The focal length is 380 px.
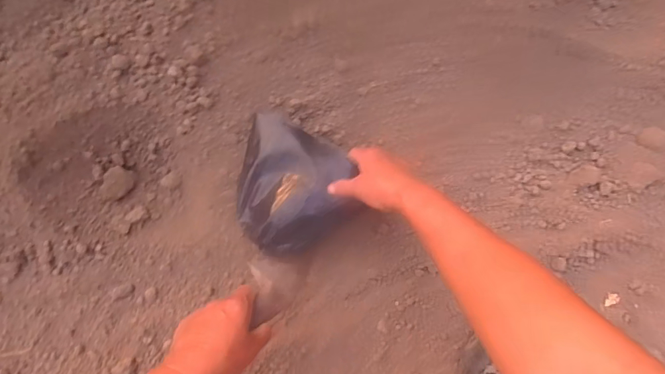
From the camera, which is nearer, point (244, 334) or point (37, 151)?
point (244, 334)

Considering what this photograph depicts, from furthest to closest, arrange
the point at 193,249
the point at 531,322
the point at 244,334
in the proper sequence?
the point at 193,249, the point at 244,334, the point at 531,322

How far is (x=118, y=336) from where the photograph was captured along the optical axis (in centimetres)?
59.3

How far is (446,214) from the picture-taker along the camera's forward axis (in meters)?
0.340

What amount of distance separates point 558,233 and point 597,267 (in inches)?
2.79

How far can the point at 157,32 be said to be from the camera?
0.514 m

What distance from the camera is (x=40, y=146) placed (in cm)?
52.8

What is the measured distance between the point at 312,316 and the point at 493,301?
32.8 centimetres

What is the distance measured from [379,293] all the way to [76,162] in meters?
0.487

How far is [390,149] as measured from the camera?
1.880 feet

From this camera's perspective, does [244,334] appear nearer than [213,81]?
Yes

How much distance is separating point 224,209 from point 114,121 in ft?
0.666

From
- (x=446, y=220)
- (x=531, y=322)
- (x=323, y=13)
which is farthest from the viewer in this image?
(x=323, y=13)

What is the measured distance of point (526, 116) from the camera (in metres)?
0.563

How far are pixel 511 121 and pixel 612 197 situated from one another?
0.589 feet

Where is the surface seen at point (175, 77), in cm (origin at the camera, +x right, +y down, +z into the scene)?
(-21.8, -15.1, 52.1)

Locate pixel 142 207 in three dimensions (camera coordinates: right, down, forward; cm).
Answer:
(-30.2, 3.3, 59.6)

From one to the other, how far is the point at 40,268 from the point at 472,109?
70.1cm

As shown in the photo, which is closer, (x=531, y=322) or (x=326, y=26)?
(x=531, y=322)

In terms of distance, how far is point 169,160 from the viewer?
1.931ft

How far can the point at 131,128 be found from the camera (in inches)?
22.06

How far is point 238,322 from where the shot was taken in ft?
1.216

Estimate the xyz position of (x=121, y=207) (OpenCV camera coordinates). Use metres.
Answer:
(-0.332, 0.032, 0.592)
